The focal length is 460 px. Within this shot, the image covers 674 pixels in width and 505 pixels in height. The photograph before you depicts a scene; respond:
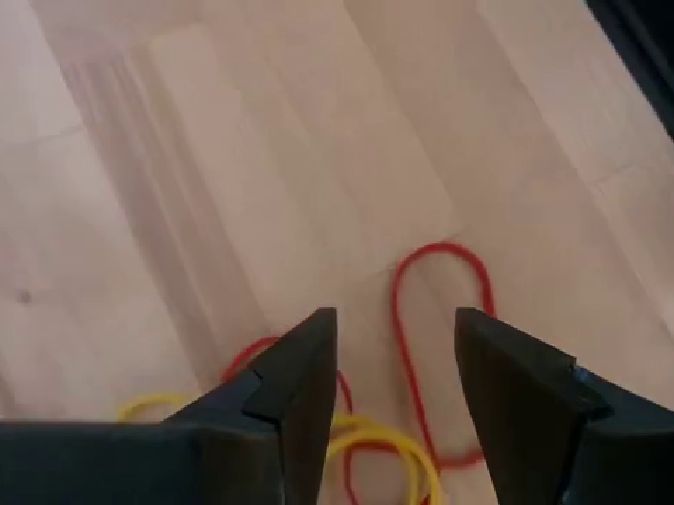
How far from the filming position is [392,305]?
0.13m

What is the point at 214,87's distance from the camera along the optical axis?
0.14 meters

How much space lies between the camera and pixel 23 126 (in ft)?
0.44

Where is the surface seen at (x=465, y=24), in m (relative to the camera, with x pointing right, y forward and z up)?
(0.046, 0.159, 0.081)

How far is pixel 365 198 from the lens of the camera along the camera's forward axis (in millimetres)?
140

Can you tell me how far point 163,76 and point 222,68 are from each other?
1.8cm

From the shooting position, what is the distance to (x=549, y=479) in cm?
6.5

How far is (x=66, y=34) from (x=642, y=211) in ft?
0.64

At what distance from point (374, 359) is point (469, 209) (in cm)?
5.6

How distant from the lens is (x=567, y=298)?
0.460ft

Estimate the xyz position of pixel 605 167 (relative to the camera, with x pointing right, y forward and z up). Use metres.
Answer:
(0.093, 0.152, 0.029)

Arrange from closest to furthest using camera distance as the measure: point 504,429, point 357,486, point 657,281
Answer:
point 504,429, point 357,486, point 657,281

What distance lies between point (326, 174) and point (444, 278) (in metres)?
0.05

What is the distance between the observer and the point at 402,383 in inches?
5.07

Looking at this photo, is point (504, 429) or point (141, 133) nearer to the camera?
point (504, 429)

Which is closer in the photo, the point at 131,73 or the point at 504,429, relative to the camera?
the point at 504,429

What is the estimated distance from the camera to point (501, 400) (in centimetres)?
8.0
